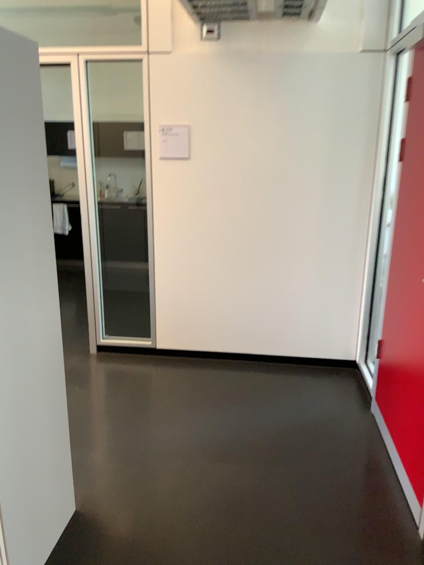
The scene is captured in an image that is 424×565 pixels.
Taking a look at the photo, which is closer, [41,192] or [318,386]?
[41,192]

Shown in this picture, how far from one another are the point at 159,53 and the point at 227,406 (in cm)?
233

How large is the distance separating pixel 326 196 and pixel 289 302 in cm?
79

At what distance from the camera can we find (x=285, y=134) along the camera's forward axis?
3121mm

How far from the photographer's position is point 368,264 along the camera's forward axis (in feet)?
10.6

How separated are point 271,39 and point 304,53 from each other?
23 centimetres

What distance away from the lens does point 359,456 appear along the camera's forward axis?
8.06ft

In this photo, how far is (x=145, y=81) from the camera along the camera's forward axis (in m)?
3.13

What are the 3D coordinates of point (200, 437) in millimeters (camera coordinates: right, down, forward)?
(-57, 905, 2641)

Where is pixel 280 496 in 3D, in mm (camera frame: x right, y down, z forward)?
(322, 1025, 2182)

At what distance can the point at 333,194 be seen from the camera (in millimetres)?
3189

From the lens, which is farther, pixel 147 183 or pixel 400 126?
pixel 147 183

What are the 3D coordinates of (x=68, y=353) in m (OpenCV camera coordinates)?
(-1.12, 0.60, 3.68)

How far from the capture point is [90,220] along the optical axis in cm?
340

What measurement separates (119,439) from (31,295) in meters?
1.31

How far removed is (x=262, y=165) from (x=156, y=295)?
48.0 inches

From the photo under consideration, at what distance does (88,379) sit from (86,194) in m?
1.32

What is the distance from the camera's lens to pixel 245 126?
3.13 metres

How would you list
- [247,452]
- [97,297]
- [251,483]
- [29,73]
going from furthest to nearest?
[97,297] > [247,452] > [251,483] > [29,73]

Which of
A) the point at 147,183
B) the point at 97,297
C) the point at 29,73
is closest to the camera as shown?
the point at 29,73

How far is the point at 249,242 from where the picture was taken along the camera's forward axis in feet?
10.9

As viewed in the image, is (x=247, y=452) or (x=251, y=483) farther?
(x=247, y=452)

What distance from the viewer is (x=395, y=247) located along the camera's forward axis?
2447mm
